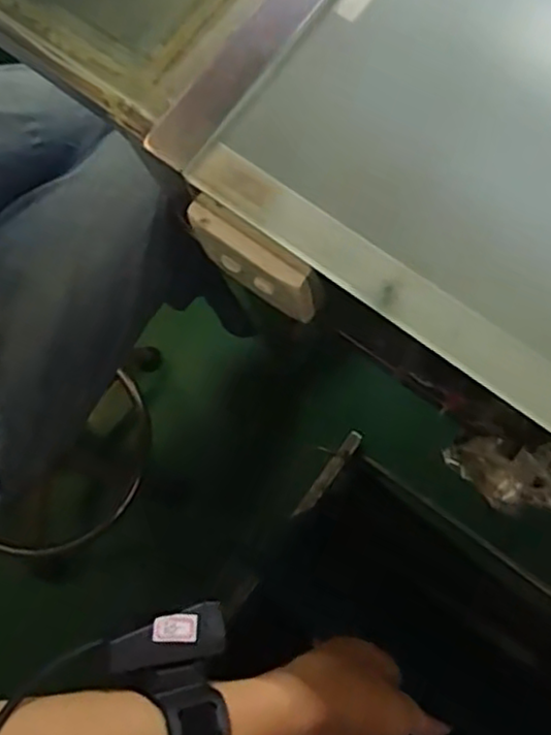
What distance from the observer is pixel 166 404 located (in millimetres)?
1156

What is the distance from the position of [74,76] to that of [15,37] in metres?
0.044

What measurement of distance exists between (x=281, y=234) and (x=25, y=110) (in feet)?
1.110

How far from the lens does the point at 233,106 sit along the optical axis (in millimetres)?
395

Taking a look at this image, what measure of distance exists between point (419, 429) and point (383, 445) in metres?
0.061

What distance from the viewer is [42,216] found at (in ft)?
1.753

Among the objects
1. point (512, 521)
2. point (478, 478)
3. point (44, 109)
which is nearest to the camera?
point (478, 478)

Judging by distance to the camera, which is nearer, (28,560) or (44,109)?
(44,109)

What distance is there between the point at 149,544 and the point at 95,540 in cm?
7.9

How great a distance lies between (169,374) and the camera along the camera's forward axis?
115.7 cm

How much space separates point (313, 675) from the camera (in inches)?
17.63

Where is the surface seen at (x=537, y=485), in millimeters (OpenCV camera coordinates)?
(155, 70, 402)

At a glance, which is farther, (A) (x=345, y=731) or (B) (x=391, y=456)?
(B) (x=391, y=456)

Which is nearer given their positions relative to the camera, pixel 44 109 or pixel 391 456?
pixel 44 109

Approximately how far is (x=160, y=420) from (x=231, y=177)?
0.799m

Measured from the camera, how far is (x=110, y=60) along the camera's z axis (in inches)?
16.37

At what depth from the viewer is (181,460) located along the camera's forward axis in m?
1.140

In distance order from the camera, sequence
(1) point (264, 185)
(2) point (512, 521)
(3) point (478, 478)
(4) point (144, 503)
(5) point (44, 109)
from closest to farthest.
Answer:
(1) point (264, 185) < (3) point (478, 478) < (5) point (44, 109) < (2) point (512, 521) < (4) point (144, 503)

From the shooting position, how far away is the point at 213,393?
45.22 inches

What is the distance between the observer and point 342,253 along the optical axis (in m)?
0.378

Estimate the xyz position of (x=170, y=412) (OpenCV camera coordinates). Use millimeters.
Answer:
(-166, 71, 1153)

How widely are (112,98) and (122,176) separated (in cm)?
11.3

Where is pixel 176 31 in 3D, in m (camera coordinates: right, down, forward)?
(-0.059, -0.202, 0.415)
